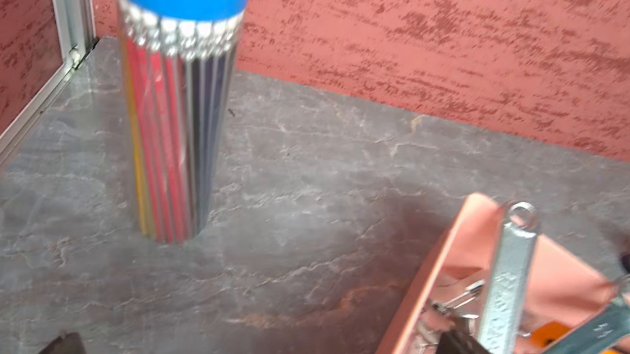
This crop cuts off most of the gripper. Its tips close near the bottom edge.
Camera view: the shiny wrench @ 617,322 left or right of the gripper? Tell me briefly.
Right, no doubt.
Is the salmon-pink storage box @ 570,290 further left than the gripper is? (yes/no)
no
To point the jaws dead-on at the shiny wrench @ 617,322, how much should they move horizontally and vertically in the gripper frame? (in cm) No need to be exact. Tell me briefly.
Move the gripper 23 cm right and 12 cm down.
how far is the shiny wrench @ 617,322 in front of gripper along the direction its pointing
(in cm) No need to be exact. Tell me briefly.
10 cm or so.
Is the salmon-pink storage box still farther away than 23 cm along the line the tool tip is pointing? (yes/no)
no
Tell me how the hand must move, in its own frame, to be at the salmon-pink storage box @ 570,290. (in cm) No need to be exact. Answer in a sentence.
It's 23 cm right, 13 cm down and 14 cm forward in the gripper's frame.
